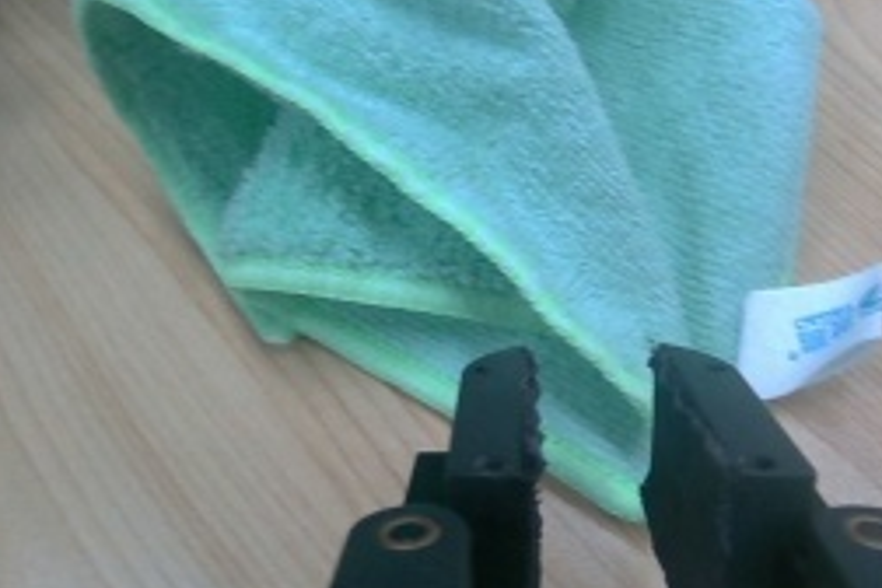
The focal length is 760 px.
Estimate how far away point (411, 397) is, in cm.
16.2
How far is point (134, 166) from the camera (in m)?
0.206
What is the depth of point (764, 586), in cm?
7.7
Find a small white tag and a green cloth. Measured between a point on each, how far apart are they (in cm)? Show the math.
Small white tag: pixel (813, 323), depth ≈ 14.6 cm
Green cloth: pixel (474, 134), depth ≈ 13.6 cm
Difference across the image ≈ 7.3 cm
Depth difference = 14.6 − 13.6 = 1.0 cm
Distance = √(difference across the image² + depth difference²) = √(7.3² + 1.0²) = 7.4 cm
